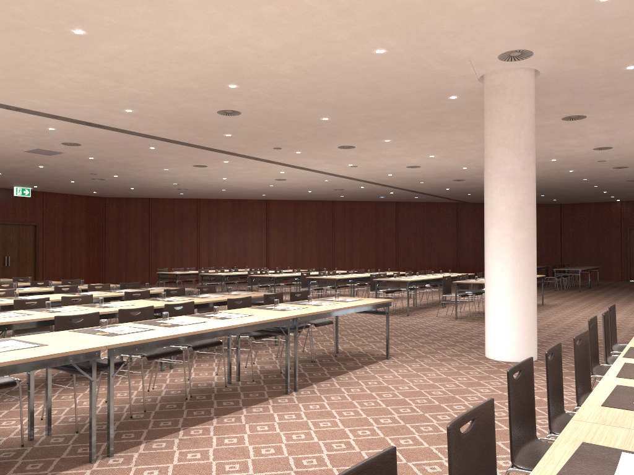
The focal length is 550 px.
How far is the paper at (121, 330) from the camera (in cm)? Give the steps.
Edge pixels: (98, 329), (150, 329)
Real size ≈ 44.5 cm
Size in pixels = 150 − 98 = 52 px
Depth = focal length × real size ÷ size in pixels = 550 × 44.5 ÷ 52 = 470.7 cm
